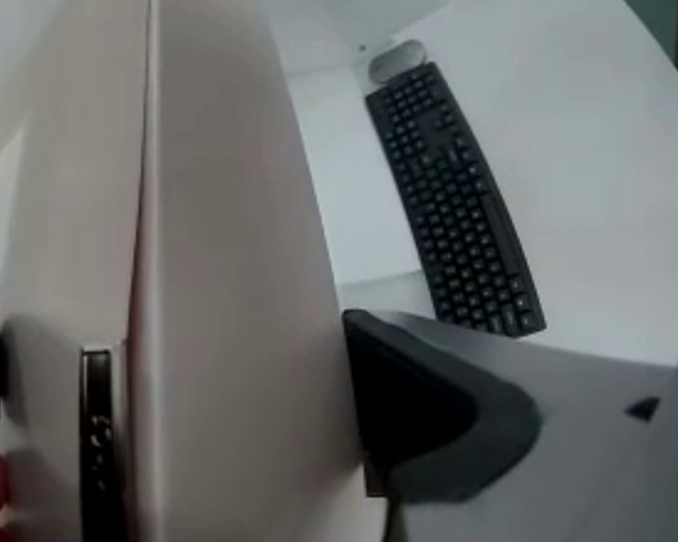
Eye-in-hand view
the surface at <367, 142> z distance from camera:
633 millimetres
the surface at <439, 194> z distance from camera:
584 millimetres
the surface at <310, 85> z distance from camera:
657 millimetres
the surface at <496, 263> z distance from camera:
549 millimetres
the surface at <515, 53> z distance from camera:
568 millimetres
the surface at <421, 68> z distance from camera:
604 millimetres
